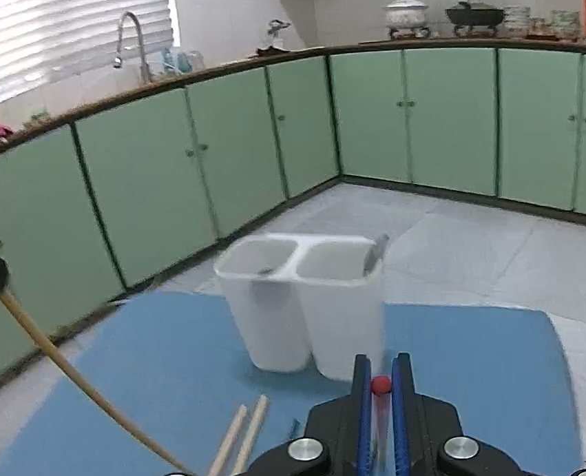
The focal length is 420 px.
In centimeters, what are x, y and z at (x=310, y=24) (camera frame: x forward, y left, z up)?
(271.6, -6.6, 149.7)

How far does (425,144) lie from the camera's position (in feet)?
6.430

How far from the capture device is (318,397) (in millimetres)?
385

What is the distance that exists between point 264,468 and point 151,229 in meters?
1.694

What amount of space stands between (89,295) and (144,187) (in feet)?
1.546

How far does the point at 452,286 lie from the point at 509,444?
112.0cm

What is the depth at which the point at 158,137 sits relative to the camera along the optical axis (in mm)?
1592

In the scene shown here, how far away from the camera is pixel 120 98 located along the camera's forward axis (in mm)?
1447

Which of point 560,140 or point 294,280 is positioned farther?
point 560,140

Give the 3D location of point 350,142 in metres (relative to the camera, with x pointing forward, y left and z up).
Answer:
(2.302, -0.307, 0.533)

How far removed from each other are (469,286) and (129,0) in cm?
208.7

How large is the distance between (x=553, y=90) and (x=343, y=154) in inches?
48.55

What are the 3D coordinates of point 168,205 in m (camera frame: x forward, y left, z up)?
(1.688, 0.516, 0.133)

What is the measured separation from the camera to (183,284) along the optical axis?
1707mm

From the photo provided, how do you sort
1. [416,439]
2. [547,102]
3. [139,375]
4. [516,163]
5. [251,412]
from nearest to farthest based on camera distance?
[416,439] → [251,412] → [139,375] → [547,102] → [516,163]

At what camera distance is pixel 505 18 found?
64.47 inches

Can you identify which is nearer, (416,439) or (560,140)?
(416,439)

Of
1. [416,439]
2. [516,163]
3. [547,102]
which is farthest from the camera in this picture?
[516,163]

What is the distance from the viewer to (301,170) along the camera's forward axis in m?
2.211

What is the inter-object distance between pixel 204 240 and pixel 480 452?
6.004ft

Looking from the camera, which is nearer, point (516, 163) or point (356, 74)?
point (516, 163)

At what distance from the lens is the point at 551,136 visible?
1477mm

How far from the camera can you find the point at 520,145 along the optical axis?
1596mm
